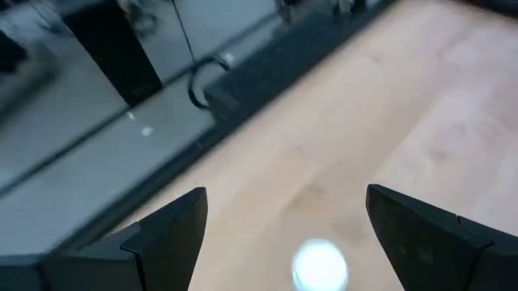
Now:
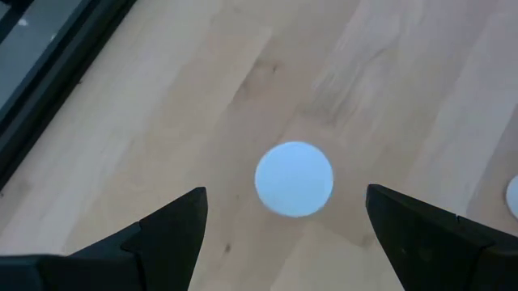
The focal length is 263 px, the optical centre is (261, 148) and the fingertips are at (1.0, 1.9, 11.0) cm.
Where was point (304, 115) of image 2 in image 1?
[335, 228]
